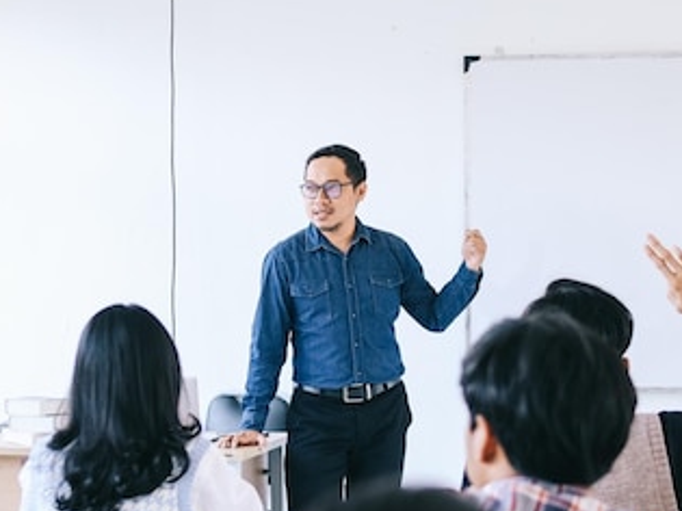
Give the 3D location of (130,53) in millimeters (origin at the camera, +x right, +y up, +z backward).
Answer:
(-806, 776, -5456)

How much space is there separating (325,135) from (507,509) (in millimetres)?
3975

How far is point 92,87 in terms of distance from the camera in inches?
216

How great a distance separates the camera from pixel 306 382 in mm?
4493

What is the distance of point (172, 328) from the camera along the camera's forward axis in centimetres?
540

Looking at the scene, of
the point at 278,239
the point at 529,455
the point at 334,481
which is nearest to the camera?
the point at 529,455

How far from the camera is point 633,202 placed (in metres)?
5.06

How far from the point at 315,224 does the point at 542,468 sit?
3091 millimetres

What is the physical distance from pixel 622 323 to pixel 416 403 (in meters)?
2.75

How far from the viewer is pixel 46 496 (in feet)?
8.69

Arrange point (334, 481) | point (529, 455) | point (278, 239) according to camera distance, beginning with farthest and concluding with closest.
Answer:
point (278, 239), point (334, 481), point (529, 455)

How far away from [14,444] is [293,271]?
104 centimetres

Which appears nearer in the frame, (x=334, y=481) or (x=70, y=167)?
(x=334, y=481)

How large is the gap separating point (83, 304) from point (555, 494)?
425 cm

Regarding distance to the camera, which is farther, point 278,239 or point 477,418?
point 278,239

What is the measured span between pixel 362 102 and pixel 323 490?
1.59 metres

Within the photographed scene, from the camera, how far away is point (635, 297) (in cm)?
506

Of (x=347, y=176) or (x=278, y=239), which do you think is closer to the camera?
(x=347, y=176)

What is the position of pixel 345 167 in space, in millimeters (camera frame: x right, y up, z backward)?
(13, 275, -4469)

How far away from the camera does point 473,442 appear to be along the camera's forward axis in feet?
4.96

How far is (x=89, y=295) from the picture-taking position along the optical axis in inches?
216

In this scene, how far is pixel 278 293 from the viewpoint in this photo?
14.8 feet

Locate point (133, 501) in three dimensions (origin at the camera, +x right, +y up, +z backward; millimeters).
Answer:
(-383, -453, -2600)
